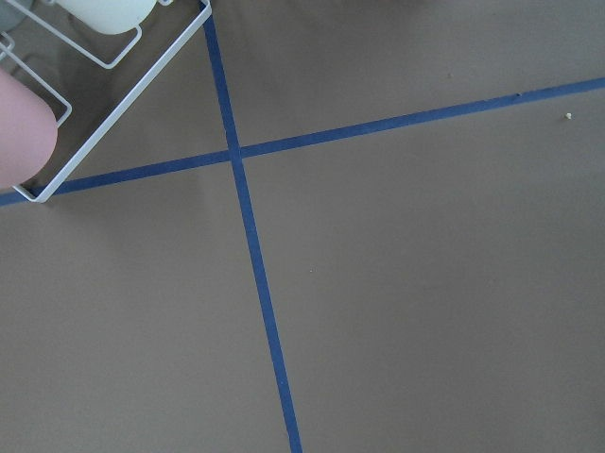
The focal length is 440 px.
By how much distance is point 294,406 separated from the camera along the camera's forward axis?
392 mm

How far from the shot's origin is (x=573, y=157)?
41.0cm

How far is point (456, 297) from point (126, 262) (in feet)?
0.973

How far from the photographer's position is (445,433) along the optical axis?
1.314 ft

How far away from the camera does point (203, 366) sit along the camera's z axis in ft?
1.270

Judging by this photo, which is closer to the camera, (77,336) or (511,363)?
(77,336)

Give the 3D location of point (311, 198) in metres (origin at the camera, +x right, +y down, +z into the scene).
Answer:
(0.008, -0.027, 0.395)

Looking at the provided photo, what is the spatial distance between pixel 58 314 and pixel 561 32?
52.3cm

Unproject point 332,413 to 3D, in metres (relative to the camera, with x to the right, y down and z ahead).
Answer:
(0.026, 0.166, 0.394)

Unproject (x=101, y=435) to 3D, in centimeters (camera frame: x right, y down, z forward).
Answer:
(-17.5, 18.0, 38.1)

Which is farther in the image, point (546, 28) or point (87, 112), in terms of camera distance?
point (546, 28)

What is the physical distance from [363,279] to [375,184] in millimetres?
87

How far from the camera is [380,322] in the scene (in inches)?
15.66

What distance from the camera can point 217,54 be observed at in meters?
0.390

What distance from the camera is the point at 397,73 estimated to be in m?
0.400

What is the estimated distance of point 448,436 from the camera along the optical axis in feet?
1.314

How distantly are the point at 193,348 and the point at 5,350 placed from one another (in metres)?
0.160

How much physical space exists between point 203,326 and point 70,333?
0.374 ft

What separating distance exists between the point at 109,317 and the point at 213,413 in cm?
12.4

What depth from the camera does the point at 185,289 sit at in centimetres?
38.7
